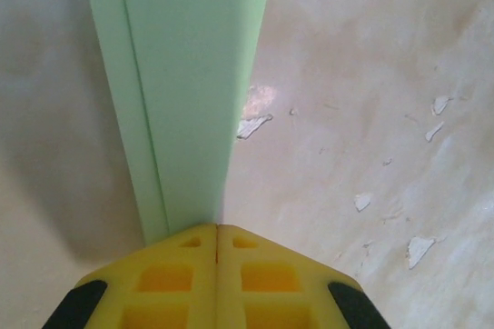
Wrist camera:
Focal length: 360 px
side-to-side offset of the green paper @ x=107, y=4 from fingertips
left: 0.8 inches
